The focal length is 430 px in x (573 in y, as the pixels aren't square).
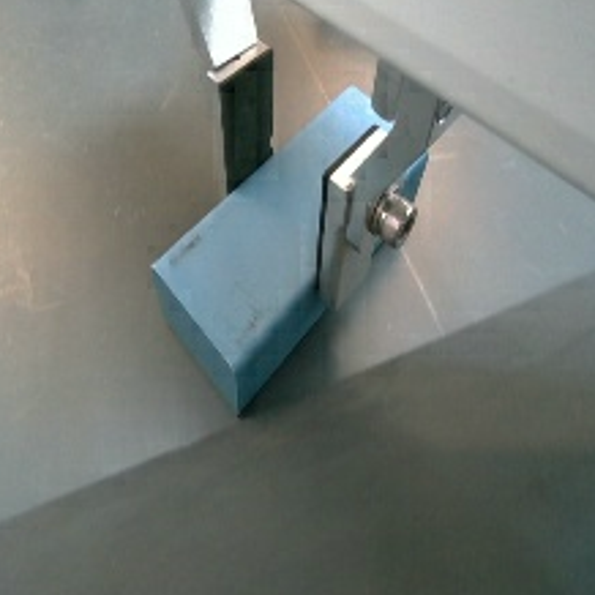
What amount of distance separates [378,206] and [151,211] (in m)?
0.099

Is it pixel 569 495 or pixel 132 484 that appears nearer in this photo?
pixel 569 495

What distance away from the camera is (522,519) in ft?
0.231

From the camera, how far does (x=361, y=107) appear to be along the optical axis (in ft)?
0.580

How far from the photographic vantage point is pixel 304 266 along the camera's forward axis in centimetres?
14.3

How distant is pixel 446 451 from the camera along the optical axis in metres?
0.093

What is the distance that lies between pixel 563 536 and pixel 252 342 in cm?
8.7

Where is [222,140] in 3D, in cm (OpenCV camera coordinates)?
(-2.5, -4.0, 14.3)

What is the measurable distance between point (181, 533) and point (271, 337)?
2.20 inches

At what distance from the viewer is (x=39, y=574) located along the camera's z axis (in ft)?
0.292

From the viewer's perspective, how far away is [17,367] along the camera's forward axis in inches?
5.58

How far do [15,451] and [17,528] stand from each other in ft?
0.086

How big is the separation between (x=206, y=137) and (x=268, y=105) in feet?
0.189

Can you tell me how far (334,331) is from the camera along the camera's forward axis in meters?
0.157

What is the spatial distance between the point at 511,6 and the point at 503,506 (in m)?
0.059

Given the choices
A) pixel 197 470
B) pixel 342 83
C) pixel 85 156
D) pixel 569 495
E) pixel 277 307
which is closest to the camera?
pixel 569 495

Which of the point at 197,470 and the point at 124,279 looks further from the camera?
the point at 124,279

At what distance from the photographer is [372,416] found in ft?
0.378

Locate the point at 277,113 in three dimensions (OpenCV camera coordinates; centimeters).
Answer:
(-1.0, -6.7, 20.6)

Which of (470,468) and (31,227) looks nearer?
(470,468)

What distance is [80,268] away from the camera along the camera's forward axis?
0.161 metres

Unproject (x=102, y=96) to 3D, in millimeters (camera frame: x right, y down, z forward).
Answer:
(-96, -74, 203)

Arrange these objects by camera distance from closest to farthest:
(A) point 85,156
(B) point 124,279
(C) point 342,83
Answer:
(B) point 124,279 < (A) point 85,156 < (C) point 342,83
